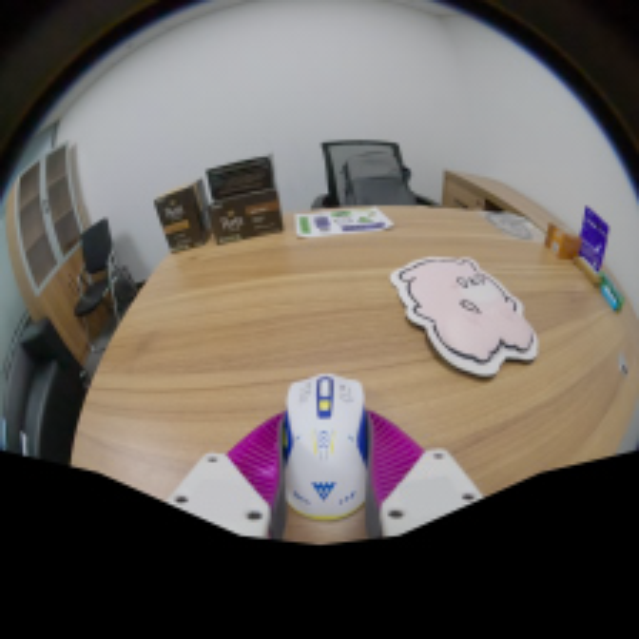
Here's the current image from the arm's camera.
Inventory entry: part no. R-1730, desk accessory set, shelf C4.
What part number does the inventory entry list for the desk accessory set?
The part number listed is R-1730.
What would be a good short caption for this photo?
Robot gripper at an office table
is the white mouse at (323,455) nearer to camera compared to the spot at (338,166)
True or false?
True.
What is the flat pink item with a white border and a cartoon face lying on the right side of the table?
A cartoon-shaped mouse pad or mat
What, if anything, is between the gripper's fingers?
A white computer mouse with blue and yellow accents is between the fingers.
